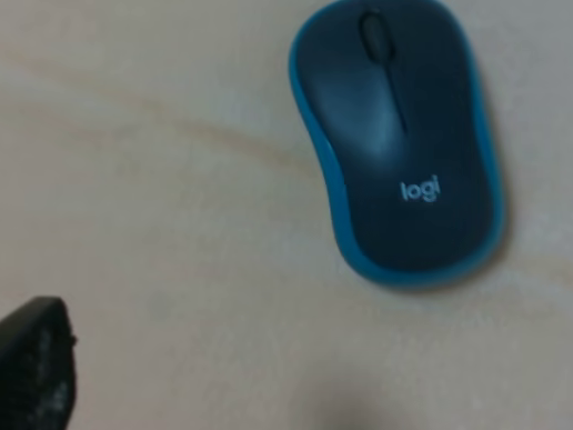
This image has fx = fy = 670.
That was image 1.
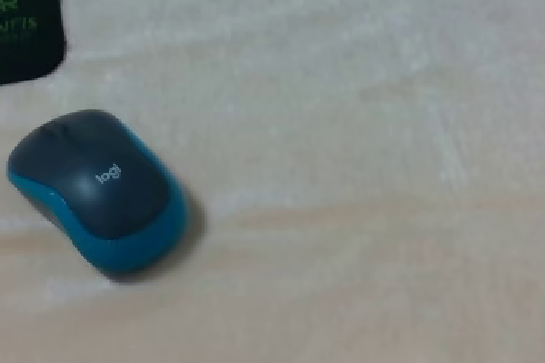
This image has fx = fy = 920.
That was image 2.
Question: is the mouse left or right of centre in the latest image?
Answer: Left.

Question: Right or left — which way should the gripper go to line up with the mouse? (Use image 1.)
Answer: Right.

